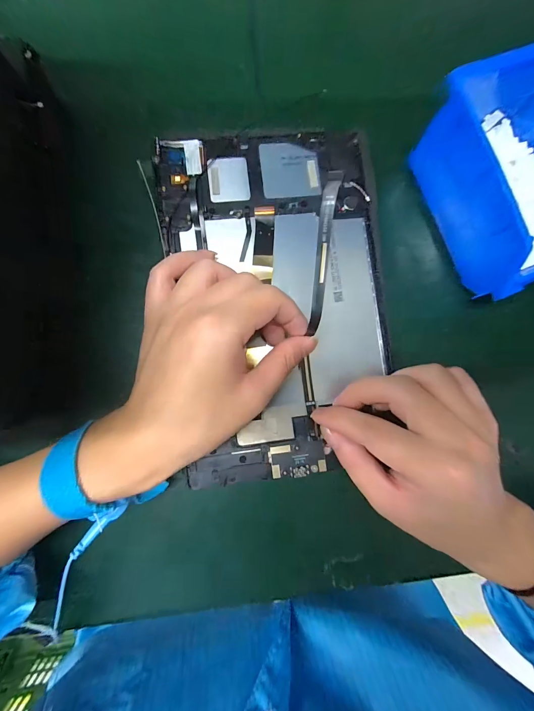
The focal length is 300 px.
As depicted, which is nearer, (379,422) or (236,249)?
(379,422)

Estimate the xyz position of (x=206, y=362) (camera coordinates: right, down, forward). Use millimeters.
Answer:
(-30, 4, 151)

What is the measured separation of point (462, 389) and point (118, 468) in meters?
0.196

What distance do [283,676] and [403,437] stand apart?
174 millimetres

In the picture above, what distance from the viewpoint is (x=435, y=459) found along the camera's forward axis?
0.499 ft

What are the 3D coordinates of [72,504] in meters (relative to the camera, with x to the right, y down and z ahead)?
(-0.099, 0.076, 0.154)

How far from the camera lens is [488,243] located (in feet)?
0.684

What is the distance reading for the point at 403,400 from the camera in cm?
17.1

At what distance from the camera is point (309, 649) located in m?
0.225

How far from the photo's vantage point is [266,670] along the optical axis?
0.624 ft

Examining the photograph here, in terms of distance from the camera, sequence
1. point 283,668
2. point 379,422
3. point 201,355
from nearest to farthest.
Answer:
point 201,355 < point 379,422 < point 283,668

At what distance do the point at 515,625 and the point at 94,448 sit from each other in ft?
1.023

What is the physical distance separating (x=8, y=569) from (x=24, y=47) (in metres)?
0.340

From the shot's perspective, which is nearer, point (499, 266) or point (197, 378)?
point (197, 378)

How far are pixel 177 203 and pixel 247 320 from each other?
117mm

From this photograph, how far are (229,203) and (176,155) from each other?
0.049 meters

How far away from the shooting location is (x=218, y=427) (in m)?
0.165

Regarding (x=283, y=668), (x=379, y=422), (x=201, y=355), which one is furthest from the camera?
(x=283, y=668)

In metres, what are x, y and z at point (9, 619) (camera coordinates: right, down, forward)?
(-0.148, 0.152, 0.174)

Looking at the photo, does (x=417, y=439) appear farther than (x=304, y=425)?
No

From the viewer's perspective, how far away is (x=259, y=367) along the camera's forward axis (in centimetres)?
17.5

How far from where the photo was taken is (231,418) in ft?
0.546

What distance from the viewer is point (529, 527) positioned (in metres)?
0.188
